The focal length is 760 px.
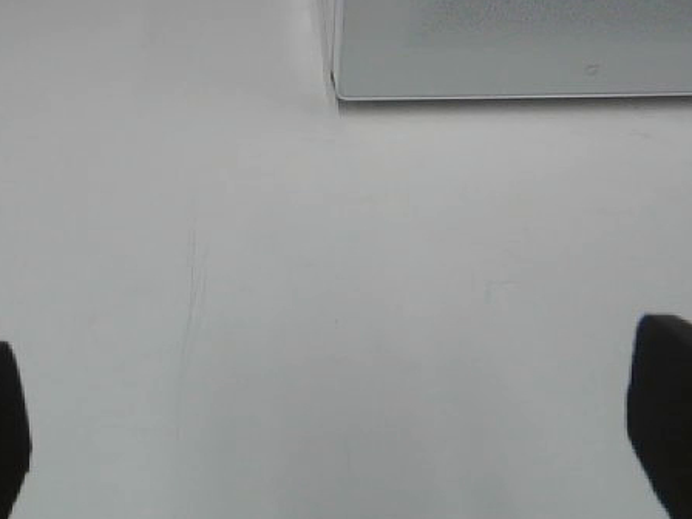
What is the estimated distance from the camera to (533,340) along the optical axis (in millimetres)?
429

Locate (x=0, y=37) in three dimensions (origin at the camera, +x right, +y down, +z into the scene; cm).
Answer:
(-26.6, -17.1, 57.5)

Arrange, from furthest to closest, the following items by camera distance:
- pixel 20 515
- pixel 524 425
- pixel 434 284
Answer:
1. pixel 434 284
2. pixel 524 425
3. pixel 20 515

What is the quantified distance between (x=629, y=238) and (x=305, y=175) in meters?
0.207

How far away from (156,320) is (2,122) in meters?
0.205

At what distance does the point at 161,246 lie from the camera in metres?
0.459

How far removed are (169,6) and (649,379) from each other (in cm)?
57.0

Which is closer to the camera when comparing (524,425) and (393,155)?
(524,425)

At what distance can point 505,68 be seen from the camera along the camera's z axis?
512mm

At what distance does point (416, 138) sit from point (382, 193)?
58 millimetres

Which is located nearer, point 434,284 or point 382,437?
point 382,437

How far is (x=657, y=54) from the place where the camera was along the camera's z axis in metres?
0.512

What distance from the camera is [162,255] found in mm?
455

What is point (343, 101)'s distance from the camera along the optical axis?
543mm

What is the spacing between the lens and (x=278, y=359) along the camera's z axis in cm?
41.6

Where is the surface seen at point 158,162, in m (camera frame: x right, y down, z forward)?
(-0.125, -0.064, 0.502)

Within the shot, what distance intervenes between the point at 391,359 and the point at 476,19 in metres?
0.222

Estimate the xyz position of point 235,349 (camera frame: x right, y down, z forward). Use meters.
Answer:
(-0.060, 0.049, 0.418)

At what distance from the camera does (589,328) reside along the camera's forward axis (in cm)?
43.5

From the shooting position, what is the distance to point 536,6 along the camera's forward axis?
0.473 meters

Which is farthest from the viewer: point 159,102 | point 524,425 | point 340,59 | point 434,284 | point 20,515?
point 159,102

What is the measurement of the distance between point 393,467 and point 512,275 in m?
0.138
